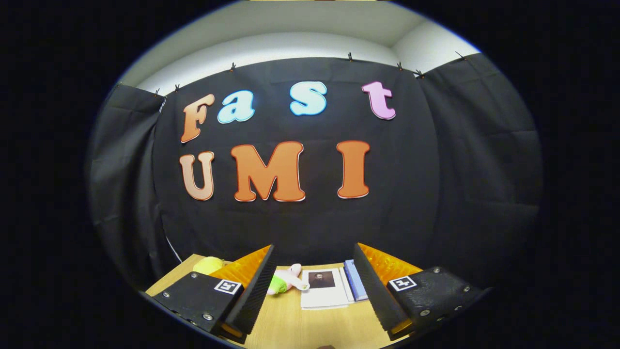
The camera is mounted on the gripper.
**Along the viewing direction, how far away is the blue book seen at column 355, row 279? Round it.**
45 cm

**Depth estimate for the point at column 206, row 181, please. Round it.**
77 cm

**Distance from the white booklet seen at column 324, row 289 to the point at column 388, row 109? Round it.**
105 cm

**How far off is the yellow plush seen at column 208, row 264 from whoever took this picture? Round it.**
49 cm

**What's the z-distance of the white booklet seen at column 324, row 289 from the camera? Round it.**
48 cm

